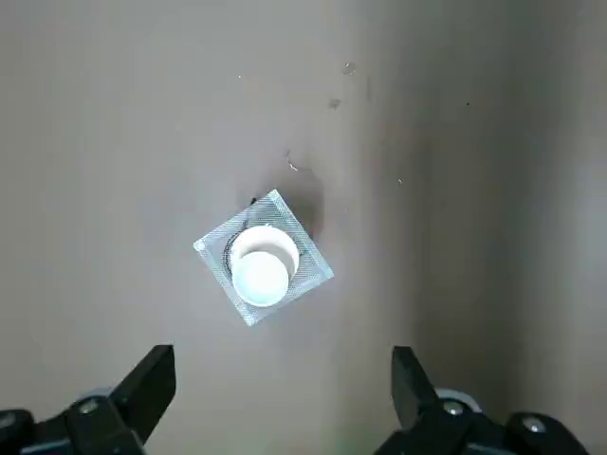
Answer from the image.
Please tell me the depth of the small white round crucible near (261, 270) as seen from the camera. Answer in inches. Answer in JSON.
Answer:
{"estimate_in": 16.8}
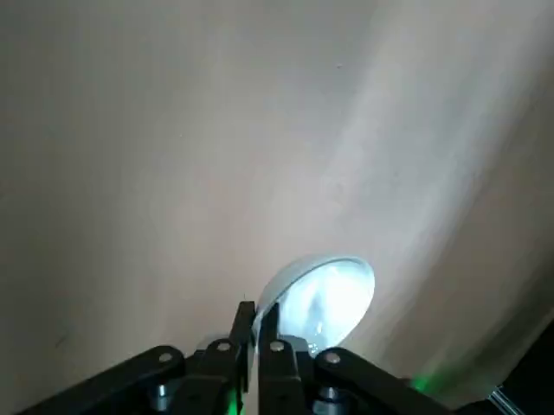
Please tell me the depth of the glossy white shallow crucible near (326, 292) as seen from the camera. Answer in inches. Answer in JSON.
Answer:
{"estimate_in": 6.4}
